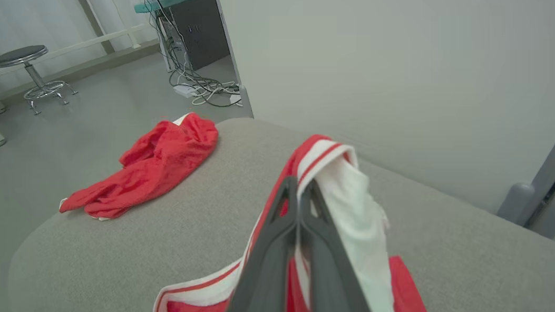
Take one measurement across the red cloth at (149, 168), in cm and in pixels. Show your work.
Actual span ~ 26.0 cm
Endpoints: (92, 216), (208, 120)
Span in the image = sqrt((208 - 92)**2 + (216 - 120)**2) = 151 px
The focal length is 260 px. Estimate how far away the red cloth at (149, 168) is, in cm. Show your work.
Distance from the camera = focal length * actual span / span in the image = 260 * 26.0 / 151 = 44.8 cm
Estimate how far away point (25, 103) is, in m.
1.998
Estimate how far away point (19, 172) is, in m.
1.304
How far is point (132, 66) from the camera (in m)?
2.225
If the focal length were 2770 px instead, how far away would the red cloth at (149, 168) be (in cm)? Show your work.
Distance from the camera = focal length * actual span / span in the image = 2770 * 26.0 / 151 = 477.0 cm
